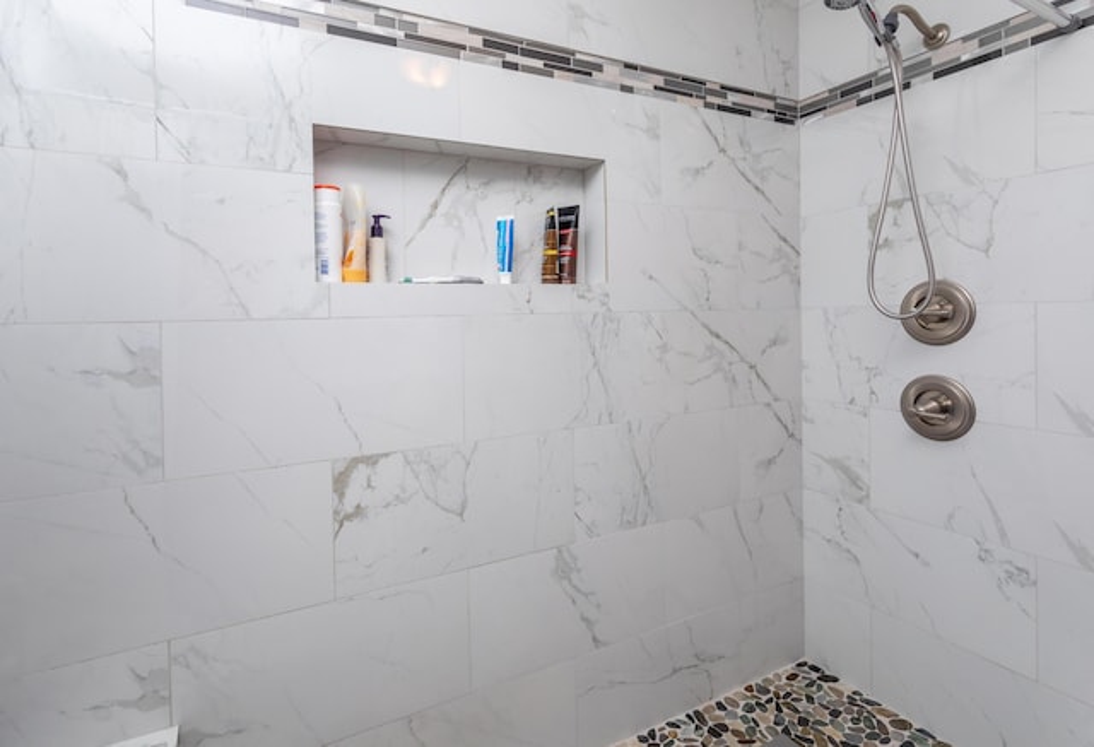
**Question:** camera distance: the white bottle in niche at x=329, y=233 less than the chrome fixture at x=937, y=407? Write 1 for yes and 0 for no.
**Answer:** 1

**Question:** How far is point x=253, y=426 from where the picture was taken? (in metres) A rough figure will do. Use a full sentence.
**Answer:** The distance between the camera and point x=253, y=426 comes out to 1.4 m.

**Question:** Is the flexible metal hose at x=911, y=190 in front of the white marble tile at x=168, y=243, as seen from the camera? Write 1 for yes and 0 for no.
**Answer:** 0

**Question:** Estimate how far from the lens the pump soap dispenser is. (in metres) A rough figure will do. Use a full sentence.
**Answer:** The z-distance from the camera to the pump soap dispenser is 1.6 m.

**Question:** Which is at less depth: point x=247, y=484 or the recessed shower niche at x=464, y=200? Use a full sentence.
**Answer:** Between the recessed shower niche at x=464, y=200 and point x=247, y=484, the nearer to the camera turns out to be point x=247, y=484.

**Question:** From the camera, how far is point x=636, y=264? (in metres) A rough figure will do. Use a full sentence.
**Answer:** The depth of point x=636, y=264 is 1.8 m.

